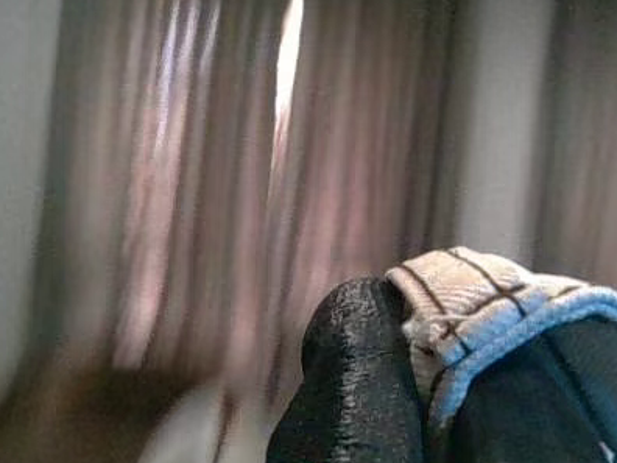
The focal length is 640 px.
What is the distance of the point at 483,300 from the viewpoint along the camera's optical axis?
0.071m

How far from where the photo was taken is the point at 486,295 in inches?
2.84

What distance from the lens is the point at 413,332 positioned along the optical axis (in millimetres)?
71

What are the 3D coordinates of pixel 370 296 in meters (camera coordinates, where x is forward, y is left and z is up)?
(0.082, -0.008, -0.009)

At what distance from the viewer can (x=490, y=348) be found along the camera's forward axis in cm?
6.7

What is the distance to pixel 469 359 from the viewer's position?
6.5 centimetres

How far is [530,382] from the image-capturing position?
0.214 feet

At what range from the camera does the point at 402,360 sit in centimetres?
6.8

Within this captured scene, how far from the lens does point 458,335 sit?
2.64 inches

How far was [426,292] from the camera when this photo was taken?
2.95 inches

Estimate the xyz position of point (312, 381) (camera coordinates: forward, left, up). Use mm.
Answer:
(69, 0, -16)
